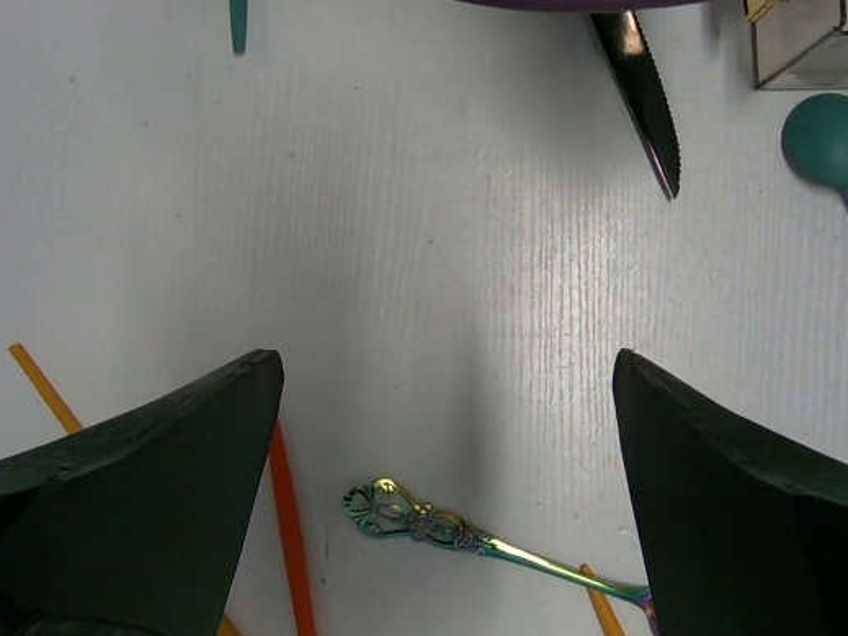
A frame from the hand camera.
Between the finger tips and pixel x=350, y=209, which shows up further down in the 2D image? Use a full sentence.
The finger tips are further down in the 2D image.
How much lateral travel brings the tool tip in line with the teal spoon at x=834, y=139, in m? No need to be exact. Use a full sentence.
For the fingers to line up with the teal spoon at x=834, y=139, the hand should shift 0.16m right.
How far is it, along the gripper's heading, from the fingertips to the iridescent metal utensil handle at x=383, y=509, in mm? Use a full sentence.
Along the gripper's pointing direction, the iridescent metal utensil handle at x=383, y=509 lies ahead of the fingertips by 21mm.
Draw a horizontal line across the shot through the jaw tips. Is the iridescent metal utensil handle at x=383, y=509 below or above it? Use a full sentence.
In the shot, the iridescent metal utensil handle at x=383, y=509 is below the jaw tips.
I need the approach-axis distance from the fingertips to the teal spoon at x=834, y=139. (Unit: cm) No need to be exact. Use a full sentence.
The forward distance from the fingertips along the gripper's pointing direction to the teal spoon at x=834, y=139 is 15cm.
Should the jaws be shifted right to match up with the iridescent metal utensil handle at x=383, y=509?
no
